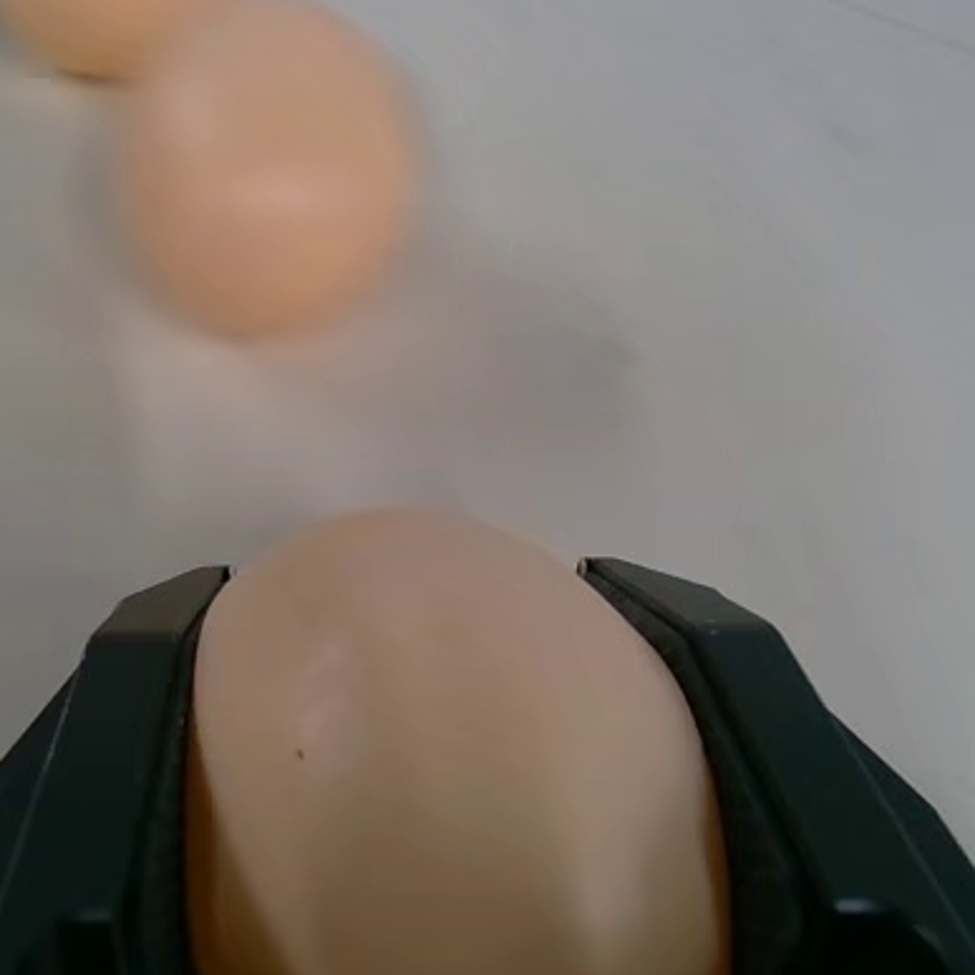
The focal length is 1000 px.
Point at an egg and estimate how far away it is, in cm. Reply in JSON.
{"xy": [459, 860], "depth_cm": 6.2}
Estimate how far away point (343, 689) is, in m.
0.068
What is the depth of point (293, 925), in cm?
6.2
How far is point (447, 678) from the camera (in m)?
0.067
